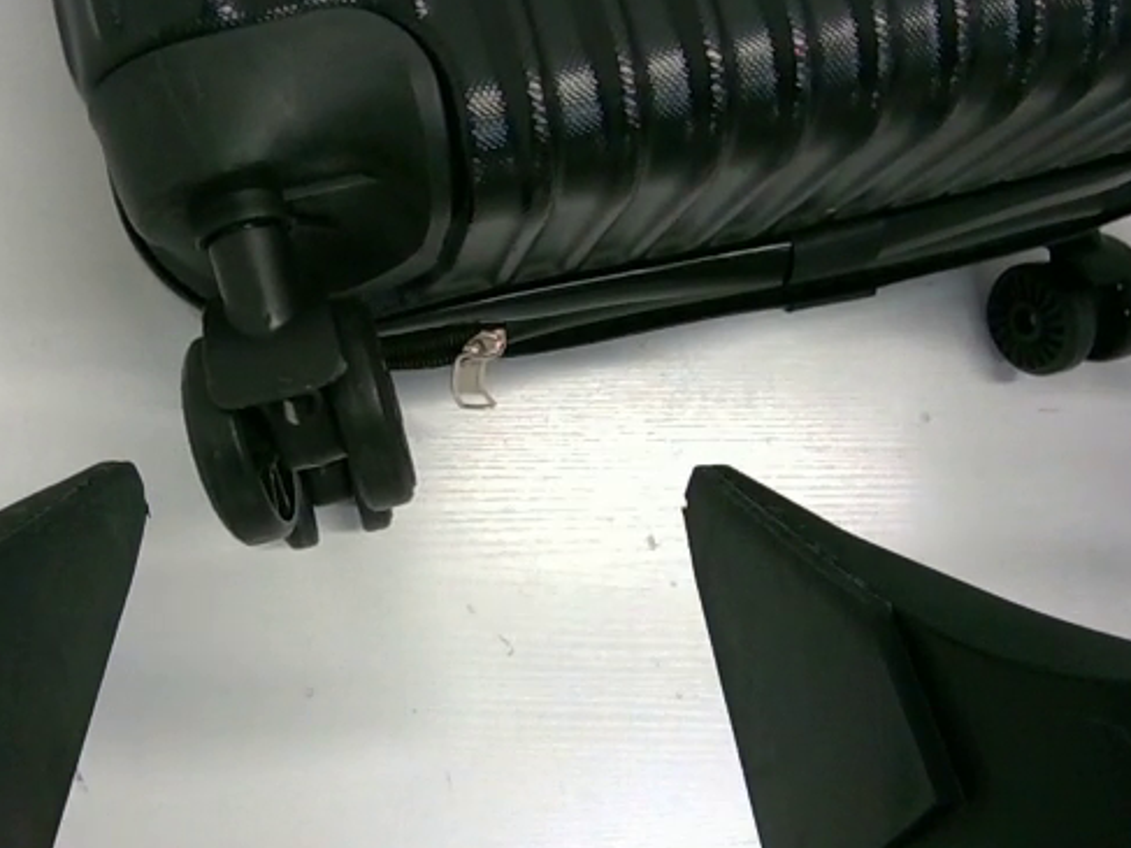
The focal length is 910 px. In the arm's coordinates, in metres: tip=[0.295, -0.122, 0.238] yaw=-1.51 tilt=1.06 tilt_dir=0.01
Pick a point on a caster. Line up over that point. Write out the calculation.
Caster: pixel (291, 456)
Going straight down, the gripper lands at: (392, 506)
Offset right in the image ≈ -0.025 m
Offset up in the image ≈ 0.012 m
Image right, in the arm's axes = (cos(yaw), sin(yaw)) = (cos(-1.51), sin(-1.51)) = (0.061, -0.998)
Image up, in the arm's axes = (-sin(yaw), cos(yaw)) = (0.998, 0.061)
Move = offset right × image right + offset up × image up = -0.025 × (0.061, -0.998) + 0.012 × (0.998, 0.061) = (0.010, 0.026) m
Goal = tip + move = (0.295, -0.122) + (0.010, 0.026) = (0.305, -0.096) m
Distance to move = √(0.010² + 0.026²) = 0.028 m
Already lined up (within 0.02 m)? 0.028 ≥ 0.02, so no
